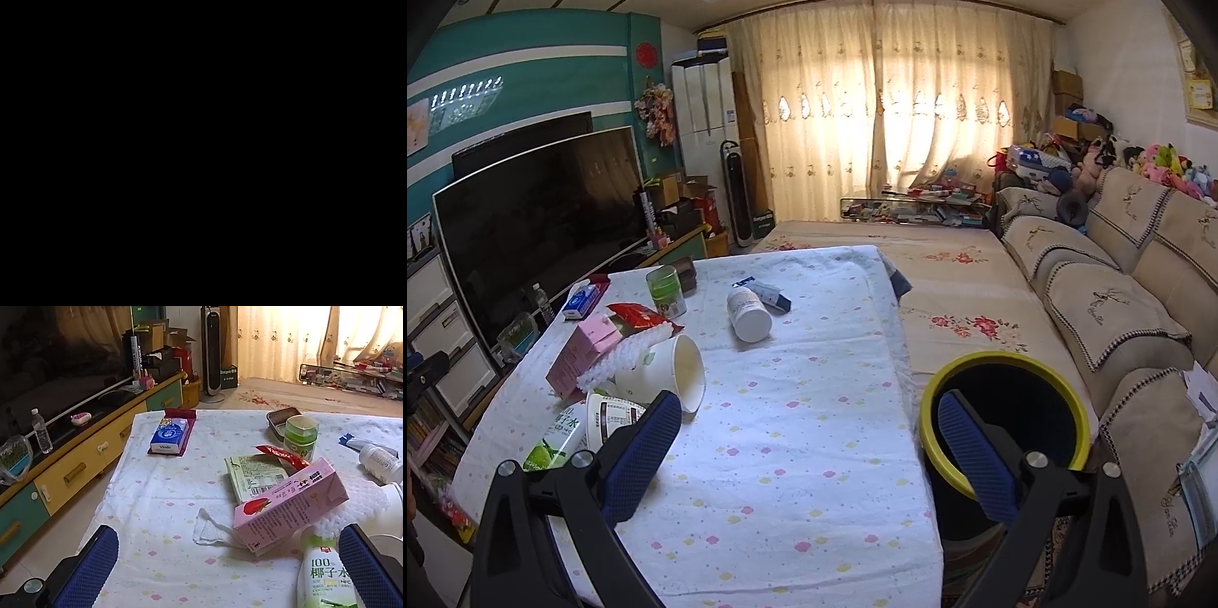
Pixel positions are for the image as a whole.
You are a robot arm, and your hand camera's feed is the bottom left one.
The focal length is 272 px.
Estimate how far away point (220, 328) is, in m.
2.489
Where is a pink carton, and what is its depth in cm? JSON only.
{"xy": [289, 504], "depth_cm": 26.7}
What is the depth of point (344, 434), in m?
0.523
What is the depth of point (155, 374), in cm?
195.9
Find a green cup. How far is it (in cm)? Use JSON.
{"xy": [300, 437], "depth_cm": 42.5}
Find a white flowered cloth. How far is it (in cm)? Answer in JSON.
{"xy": [183, 605], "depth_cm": 24.4}
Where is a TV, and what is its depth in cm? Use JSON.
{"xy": [29, 359], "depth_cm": 112.9}
